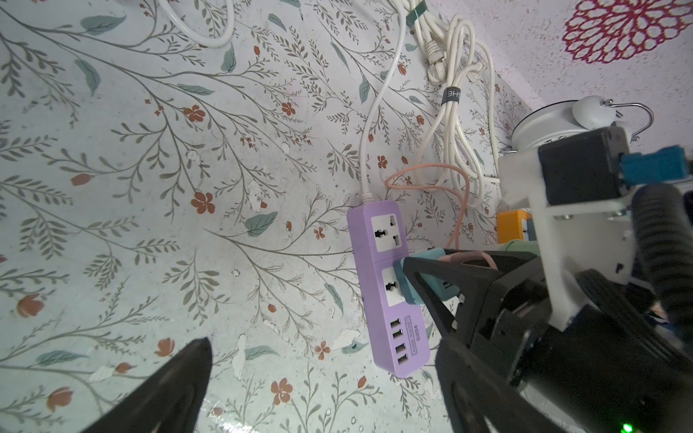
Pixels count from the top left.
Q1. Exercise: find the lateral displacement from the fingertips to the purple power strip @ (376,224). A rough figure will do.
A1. 5 cm to the right

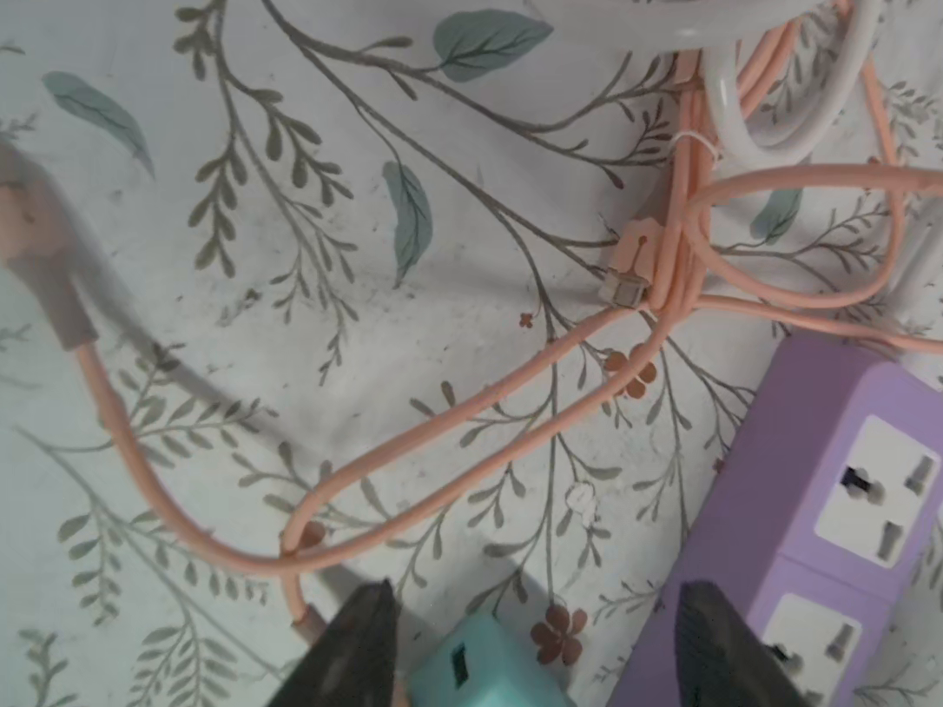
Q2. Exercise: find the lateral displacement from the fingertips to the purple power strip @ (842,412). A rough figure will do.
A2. 7 cm to the right

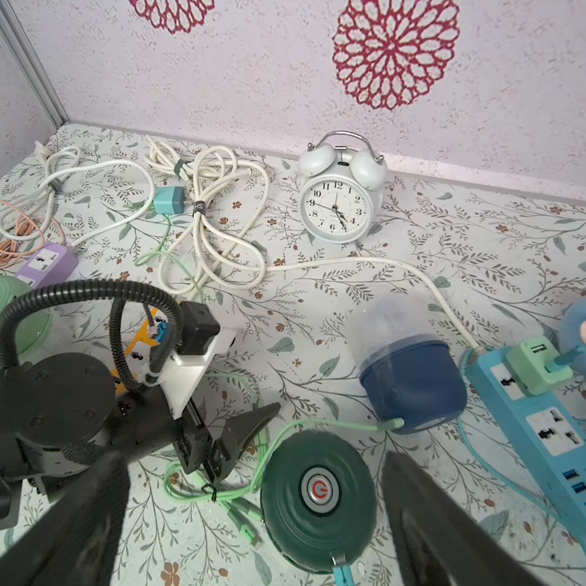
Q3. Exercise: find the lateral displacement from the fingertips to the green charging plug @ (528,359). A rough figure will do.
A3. 25 cm to the right

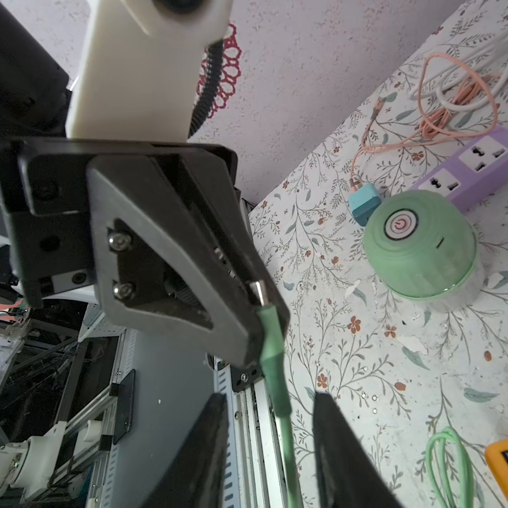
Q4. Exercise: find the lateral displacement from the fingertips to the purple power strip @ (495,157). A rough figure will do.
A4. 23 cm to the right

